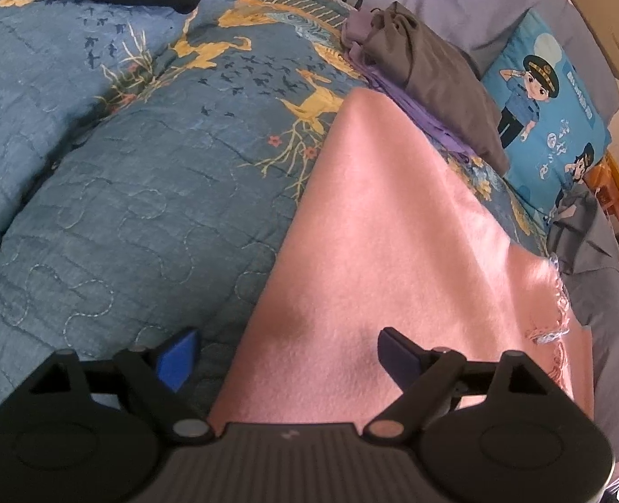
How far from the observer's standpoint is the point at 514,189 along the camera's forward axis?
600 millimetres

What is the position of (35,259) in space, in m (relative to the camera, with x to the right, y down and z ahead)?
(-0.144, 0.003, 0.134)

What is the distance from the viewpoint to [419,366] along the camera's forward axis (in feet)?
0.34

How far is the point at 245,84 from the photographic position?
0.847ft

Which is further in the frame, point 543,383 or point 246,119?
point 246,119

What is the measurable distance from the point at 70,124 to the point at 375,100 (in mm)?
240

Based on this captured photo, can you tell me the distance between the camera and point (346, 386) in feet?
0.52

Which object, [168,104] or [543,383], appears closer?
[543,383]

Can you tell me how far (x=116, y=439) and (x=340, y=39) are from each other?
49.9 centimetres

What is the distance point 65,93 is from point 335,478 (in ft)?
0.89

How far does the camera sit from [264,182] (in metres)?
0.21

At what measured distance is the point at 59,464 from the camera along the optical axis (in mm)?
40

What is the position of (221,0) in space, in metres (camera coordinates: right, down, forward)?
(-0.113, -0.337, 0.349)

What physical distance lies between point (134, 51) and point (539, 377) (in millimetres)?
354

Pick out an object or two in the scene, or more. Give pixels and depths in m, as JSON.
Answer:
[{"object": "folded grey garment", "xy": [432, 78], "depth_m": 0.327}]

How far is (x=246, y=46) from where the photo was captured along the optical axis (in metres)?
0.30

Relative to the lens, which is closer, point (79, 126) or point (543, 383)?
point (543, 383)

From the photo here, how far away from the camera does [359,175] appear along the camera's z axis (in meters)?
0.22
